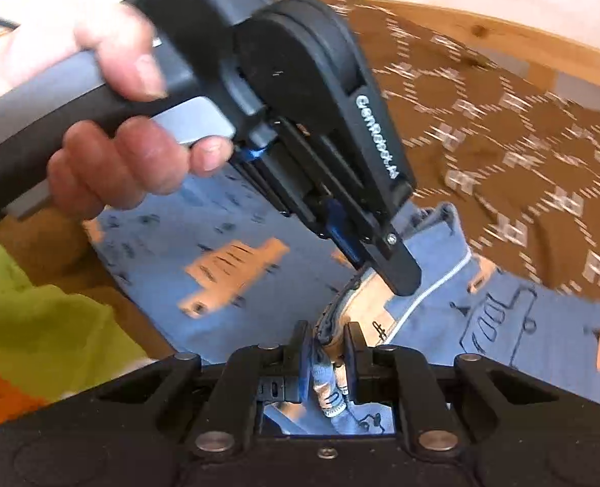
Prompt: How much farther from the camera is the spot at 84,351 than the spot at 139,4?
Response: 3.2 in

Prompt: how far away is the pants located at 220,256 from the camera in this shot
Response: 10.9 in

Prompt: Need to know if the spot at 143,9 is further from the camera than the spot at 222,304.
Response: no

